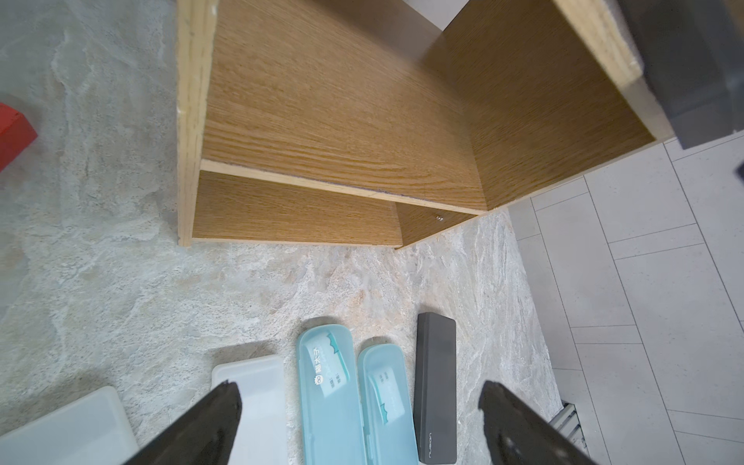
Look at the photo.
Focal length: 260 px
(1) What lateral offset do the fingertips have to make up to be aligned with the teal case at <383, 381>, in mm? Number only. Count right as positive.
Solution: 29
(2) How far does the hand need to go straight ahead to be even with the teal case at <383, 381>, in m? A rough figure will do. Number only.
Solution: 0.17
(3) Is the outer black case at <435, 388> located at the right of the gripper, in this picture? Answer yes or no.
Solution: yes
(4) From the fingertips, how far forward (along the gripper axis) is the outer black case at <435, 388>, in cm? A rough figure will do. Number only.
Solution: 19
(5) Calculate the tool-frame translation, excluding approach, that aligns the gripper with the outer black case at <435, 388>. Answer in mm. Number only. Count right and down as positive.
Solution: [109, 268]
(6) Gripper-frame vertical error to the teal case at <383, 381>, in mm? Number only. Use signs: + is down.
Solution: 228
